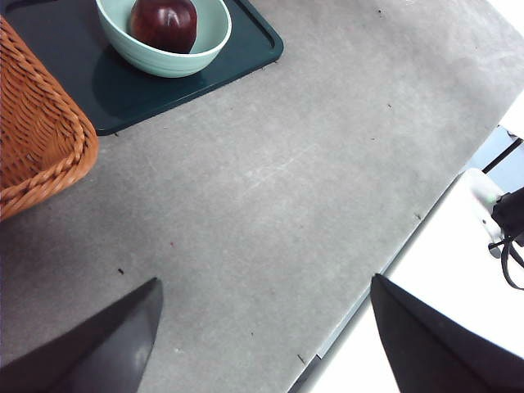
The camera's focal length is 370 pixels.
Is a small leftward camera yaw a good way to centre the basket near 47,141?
yes
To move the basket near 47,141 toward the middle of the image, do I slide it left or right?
right
